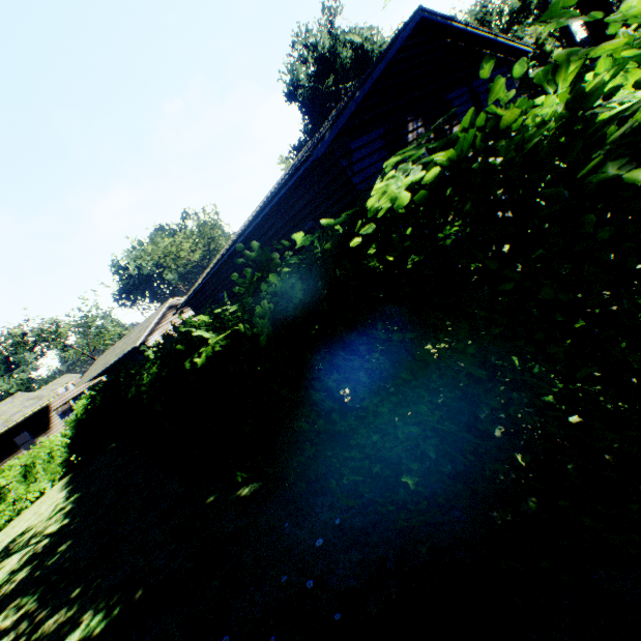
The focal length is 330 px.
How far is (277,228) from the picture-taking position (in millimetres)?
11230

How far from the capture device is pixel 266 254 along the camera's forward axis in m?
2.83

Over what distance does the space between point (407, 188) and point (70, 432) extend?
79.6 feet

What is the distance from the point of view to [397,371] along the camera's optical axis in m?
2.31

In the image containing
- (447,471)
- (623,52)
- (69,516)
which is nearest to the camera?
(623,52)

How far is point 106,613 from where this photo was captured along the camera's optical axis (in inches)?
206

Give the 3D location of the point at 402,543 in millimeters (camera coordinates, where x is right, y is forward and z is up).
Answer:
(830, 3350, -2263)

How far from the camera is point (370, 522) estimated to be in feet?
12.5

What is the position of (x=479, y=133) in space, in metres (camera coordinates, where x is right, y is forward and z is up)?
(0.67, 1.40, 0.78)

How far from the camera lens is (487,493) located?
2332 mm

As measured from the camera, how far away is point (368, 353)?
231 centimetres

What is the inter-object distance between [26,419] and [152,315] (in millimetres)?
14647

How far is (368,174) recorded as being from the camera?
325 inches

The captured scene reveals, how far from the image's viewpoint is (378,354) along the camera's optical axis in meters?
2.31

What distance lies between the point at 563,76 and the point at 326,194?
807cm

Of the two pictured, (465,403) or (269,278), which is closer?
(269,278)

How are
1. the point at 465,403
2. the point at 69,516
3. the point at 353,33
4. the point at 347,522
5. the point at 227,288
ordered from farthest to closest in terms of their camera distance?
the point at 353,33 → the point at 227,288 → the point at 69,516 → the point at 347,522 → the point at 465,403

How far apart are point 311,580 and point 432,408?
106 inches

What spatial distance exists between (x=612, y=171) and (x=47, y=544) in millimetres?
14811

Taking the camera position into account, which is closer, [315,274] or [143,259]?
[315,274]

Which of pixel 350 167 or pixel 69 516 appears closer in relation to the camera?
pixel 350 167

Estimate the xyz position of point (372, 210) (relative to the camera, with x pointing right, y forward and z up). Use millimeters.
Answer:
(225, 1450, 478)

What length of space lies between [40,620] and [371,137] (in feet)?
41.0
